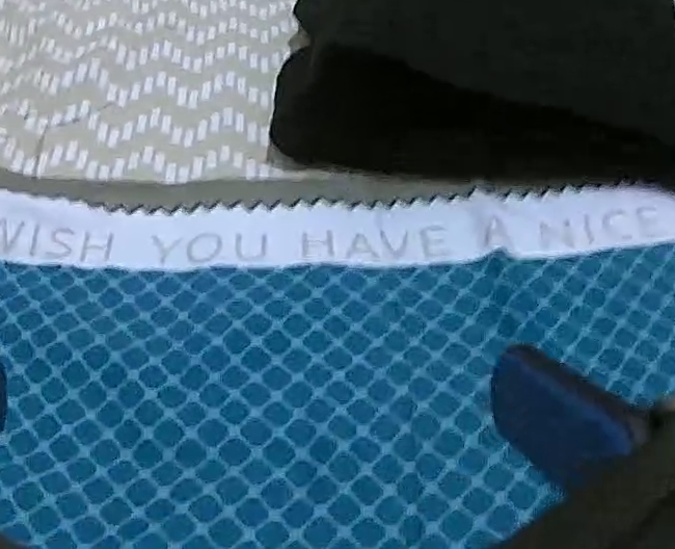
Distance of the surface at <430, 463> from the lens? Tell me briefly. The depth is 27.2cm.
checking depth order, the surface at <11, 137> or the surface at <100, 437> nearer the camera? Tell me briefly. The surface at <100, 437> is closer to the camera.
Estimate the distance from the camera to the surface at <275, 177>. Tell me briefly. Roughly 37.8cm from the viewpoint.
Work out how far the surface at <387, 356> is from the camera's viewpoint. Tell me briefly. Roughly 30.5cm from the viewpoint.
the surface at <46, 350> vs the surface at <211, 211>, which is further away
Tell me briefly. The surface at <211, 211> lies farther out.
